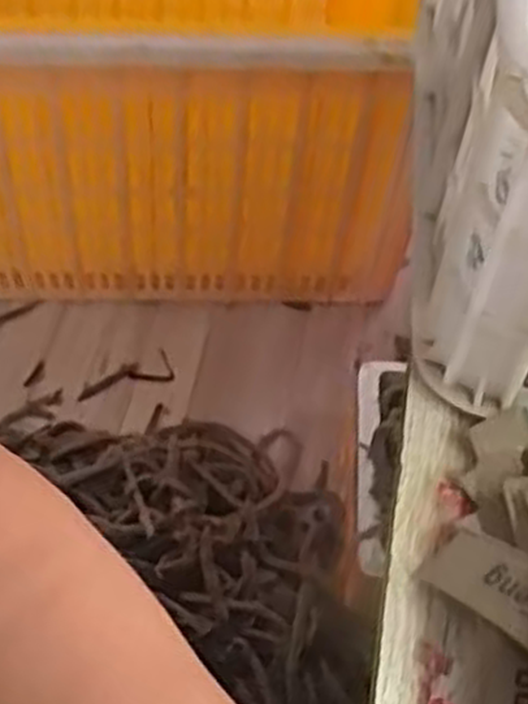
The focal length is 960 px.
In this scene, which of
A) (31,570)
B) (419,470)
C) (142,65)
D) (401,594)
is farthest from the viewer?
(142,65)

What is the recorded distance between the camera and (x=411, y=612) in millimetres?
449

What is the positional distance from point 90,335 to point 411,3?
27.43 inches

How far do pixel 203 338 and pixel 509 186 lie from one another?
36.70 inches

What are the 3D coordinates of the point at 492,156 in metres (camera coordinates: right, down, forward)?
(0.100, -0.084, 0.448)

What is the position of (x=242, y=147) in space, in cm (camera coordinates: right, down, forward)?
(-2.7, -23.4, 116.4)

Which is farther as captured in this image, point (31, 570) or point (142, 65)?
point (142, 65)

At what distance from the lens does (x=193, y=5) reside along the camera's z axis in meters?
1.631

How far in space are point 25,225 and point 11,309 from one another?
14.9 cm

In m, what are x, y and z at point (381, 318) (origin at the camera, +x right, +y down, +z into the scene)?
(0.165, -0.044, 1.389)

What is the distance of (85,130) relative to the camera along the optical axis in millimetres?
1123

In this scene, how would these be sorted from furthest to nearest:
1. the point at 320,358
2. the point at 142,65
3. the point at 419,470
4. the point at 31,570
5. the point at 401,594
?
the point at 320,358 → the point at 142,65 → the point at 419,470 → the point at 401,594 → the point at 31,570

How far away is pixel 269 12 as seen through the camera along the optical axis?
1.641 meters

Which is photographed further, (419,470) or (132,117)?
(132,117)

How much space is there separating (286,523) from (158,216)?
0.449 m

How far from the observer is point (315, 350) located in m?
1.363

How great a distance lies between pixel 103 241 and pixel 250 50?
339mm

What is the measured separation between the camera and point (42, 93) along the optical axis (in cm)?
107.2

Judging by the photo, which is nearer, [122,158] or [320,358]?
[122,158]

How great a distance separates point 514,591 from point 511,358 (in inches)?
4.96

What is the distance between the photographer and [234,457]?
1.127 meters

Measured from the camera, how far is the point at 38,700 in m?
0.275

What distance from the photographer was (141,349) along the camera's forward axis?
1.310m
